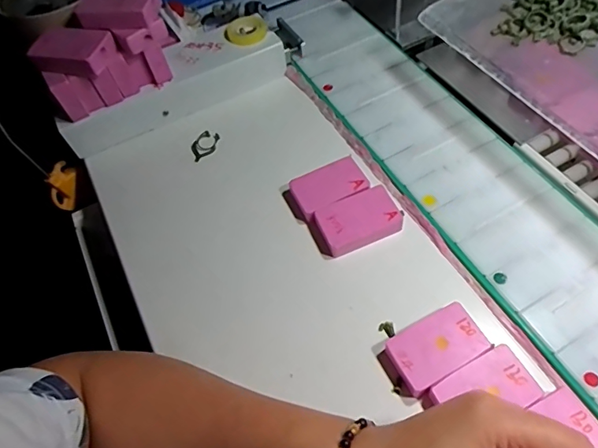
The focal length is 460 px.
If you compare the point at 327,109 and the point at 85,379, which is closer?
the point at 85,379

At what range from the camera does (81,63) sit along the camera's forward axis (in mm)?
431

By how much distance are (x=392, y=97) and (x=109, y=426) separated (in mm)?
405

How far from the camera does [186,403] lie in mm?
287

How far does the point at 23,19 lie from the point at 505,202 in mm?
487

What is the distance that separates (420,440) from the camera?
0.748 ft

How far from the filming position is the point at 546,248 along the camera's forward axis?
1.245 feet

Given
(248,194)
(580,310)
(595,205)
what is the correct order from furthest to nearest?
1. (248,194)
2. (595,205)
3. (580,310)

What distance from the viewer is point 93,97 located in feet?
1.545

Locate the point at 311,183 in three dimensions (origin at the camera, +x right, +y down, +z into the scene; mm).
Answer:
(13, -38, 437)

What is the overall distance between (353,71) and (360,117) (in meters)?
0.078

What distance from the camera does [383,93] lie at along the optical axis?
0.510m

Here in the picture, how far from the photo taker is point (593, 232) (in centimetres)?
38.1

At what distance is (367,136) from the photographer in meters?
0.474

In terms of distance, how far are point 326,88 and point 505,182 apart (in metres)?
0.225

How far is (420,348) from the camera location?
33.9cm

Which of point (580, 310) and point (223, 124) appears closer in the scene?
point (580, 310)

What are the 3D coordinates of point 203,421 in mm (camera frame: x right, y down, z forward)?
(-57, 119, 282)

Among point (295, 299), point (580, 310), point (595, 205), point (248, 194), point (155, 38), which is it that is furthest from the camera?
point (295, 299)

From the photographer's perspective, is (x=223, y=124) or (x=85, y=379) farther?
(x=223, y=124)

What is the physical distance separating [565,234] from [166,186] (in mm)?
441

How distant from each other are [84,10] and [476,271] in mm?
433

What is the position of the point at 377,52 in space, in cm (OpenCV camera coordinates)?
(9.5, -20.7, 55.0)
